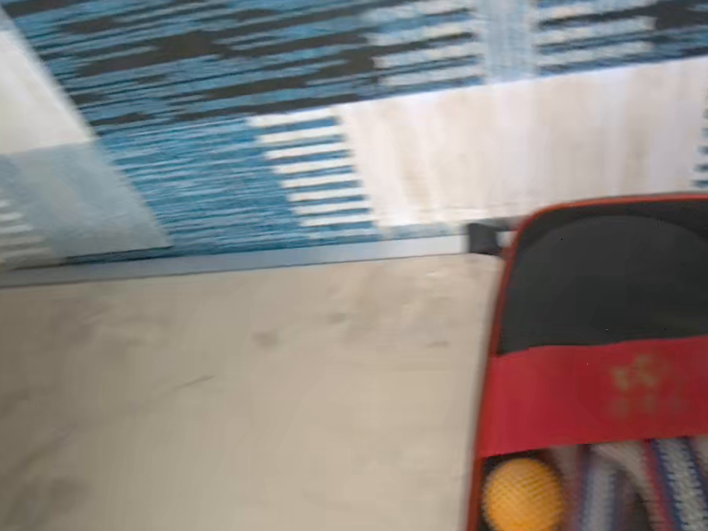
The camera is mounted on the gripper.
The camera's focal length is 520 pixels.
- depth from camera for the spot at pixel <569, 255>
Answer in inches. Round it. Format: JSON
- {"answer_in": 14}
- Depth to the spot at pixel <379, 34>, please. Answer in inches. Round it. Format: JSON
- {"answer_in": 14}
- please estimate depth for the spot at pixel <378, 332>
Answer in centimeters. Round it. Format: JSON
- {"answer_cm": 39}
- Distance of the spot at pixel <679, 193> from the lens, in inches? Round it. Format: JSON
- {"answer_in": 13}
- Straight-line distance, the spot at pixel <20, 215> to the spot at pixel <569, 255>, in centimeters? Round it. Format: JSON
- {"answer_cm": 52}
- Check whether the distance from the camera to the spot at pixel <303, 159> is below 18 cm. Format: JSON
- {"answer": false}
